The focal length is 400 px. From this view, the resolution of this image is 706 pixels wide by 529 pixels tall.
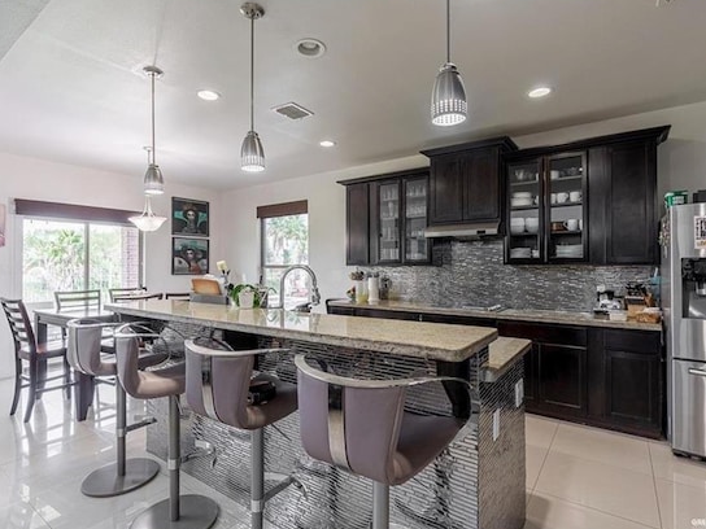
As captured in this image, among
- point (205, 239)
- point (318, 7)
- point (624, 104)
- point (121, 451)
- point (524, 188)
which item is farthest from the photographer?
point (205, 239)

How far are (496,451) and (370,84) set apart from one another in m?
2.47

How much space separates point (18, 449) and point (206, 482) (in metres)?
1.58

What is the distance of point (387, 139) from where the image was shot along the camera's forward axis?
13.7 ft

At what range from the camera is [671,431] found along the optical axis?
2.83 m

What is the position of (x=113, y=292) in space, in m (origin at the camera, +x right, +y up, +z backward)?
(-3.03, -0.35, -5.05)

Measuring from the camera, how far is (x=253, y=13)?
2.05m

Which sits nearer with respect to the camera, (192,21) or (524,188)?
(192,21)

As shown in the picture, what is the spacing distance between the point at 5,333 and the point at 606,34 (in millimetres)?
6443

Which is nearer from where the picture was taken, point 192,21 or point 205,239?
point 192,21

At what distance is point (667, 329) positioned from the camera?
2.96 metres

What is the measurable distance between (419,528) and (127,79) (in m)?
3.24

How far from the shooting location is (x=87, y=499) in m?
2.24

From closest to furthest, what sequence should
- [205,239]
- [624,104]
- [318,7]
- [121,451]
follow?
[318,7] < [121,451] < [624,104] < [205,239]

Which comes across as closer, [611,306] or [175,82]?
[175,82]

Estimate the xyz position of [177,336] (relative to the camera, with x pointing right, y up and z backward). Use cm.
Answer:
(-122, -50, -276)

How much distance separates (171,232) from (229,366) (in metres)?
5.40

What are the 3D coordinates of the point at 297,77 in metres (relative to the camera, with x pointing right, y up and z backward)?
(-0.38, 1.30, -2.77)

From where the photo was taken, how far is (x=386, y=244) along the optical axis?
4747 mm

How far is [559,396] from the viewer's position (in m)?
3.36

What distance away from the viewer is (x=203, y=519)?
204 centimetres

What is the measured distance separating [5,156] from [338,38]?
183 inches

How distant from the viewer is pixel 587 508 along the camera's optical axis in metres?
2.18
